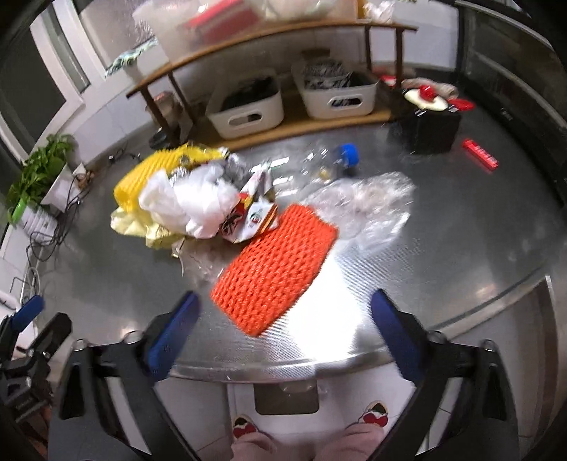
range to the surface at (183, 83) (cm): 41.5
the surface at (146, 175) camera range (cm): 20.0
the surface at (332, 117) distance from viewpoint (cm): 34.2
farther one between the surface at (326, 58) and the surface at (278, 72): surface at (278, 72)
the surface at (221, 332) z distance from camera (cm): 21.3
